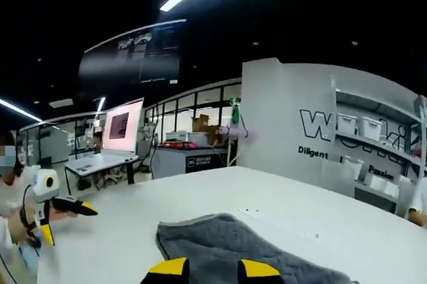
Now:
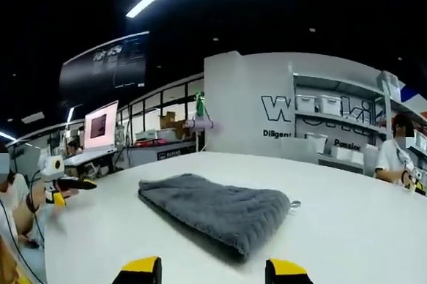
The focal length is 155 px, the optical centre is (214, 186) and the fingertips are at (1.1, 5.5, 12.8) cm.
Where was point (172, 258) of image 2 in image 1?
out of view
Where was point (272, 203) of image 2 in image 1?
out of view
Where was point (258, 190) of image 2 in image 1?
[323, 271]
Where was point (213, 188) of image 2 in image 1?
[264, 255]
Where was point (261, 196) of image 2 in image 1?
out of view
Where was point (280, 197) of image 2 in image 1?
out of view
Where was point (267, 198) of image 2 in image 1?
out of view
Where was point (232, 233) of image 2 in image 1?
out of view
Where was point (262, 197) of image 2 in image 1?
out of view
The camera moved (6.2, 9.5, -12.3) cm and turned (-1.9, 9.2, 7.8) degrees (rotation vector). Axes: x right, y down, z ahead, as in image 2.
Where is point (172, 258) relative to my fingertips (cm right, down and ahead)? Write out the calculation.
In image 1: out of view, so can't triangulate
Estimated depth ~ 21.1 cm
Right of the camera ~ -6.3 cm
Down from the camera ~ 10.9 cm
Offset = (right, down, depth) - fingertips = (-6.3, 10.9, 21.1) - (1.1, 5.5, 12.8) = (-7.4, 5.4, 8.3) cm
Between the fingers? no
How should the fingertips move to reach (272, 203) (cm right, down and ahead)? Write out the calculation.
In image 1: out of view, so can't triangulate
Estimated depth ~ 26.2 cm
Right of the camera ~ 10.5 cm
Down from the camera ~ 3.0 cm
Offset = (right, down, depth) - fingertips = (10.5, 3.0, 26.2) - (1.1, 5.5, 12.8) = (9.4, -2.5, 13.4) cm
Between the fingers? no
